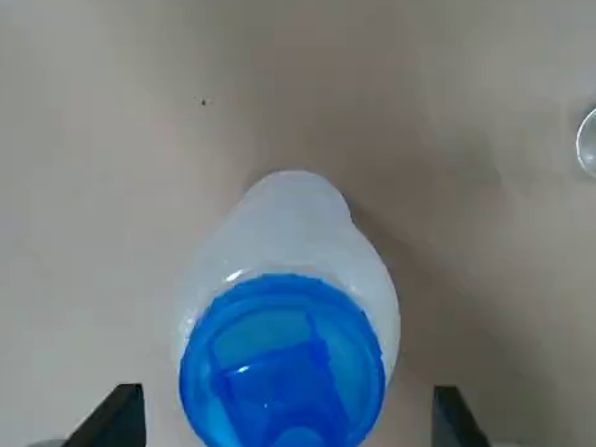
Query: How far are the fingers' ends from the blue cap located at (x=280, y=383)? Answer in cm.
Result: About 2.3 centimeters
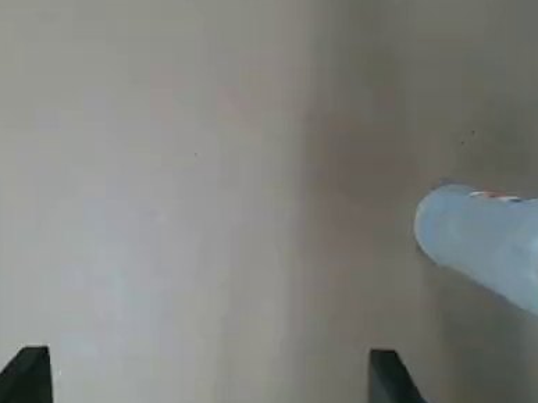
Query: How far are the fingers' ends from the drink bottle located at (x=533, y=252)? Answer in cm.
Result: About 30.6 centimeters
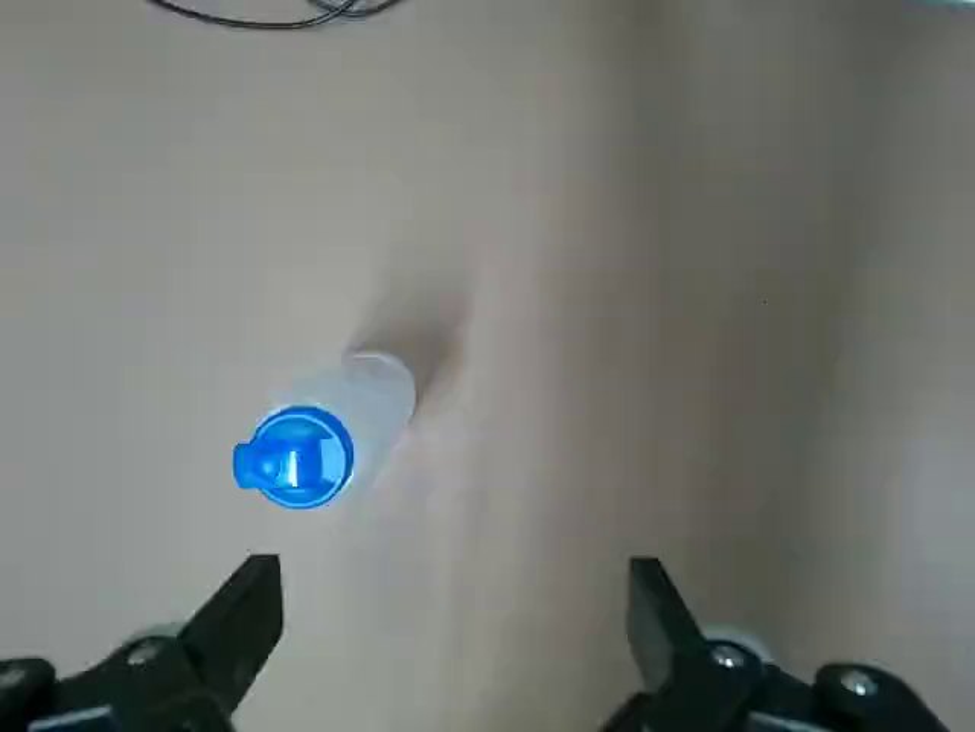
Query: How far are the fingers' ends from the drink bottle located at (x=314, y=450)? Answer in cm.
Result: About 22.2 centimeters
